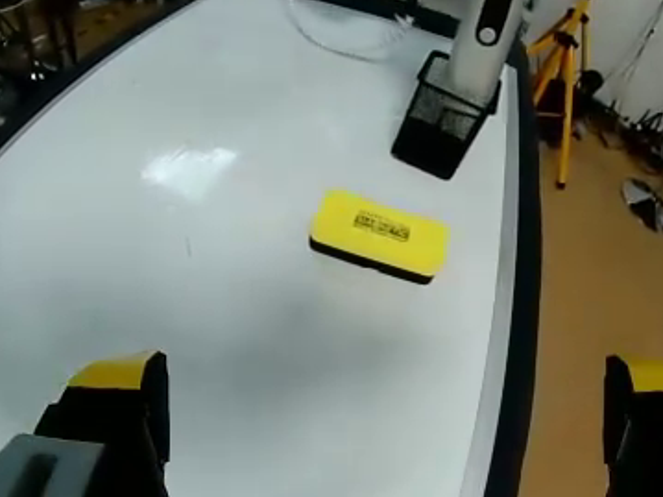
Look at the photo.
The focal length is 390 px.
Of point (536,436) and point (549,353), the one with the larger depth is point (549,353).
The eraser seen at (377,235) has a depth from the camera of 12.2 inches.
The z-distance from the camera to point (649,159) is 72.7 inches.
Between the eraser seen at (377,235) and point (392,17), the distance is 20.1 inches.
Of point (414,329) and point (392,17), the one sitting further away is point (392,17).
